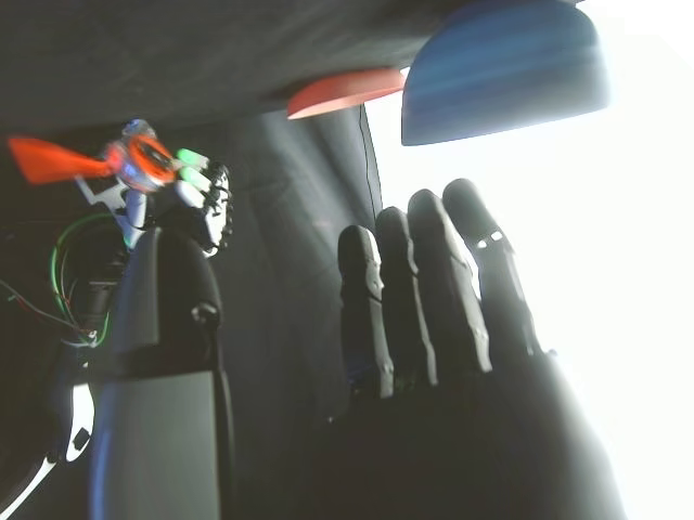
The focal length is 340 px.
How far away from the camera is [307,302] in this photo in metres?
0.704

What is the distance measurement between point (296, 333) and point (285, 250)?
17.0cm

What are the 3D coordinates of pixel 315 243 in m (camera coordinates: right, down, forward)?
(-0.111, -0.041, 0.704)

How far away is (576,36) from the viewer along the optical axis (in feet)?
0.546

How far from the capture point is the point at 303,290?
702mm

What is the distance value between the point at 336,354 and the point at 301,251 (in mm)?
225

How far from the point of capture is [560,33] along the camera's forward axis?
0.543 feet

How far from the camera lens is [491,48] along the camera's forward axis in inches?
6.88

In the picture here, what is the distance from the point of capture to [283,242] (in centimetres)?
69.2

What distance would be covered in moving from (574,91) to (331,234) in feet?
1.882

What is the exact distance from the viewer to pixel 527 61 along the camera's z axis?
0.554 ft

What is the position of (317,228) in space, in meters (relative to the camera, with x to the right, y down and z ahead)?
(-0.107, -0.072, 0.704)

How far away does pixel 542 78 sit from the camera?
16.8 centimetres

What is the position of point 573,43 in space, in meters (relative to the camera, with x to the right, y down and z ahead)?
(0.103, -0.111, 0.166)

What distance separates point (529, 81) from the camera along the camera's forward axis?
0.558 ft
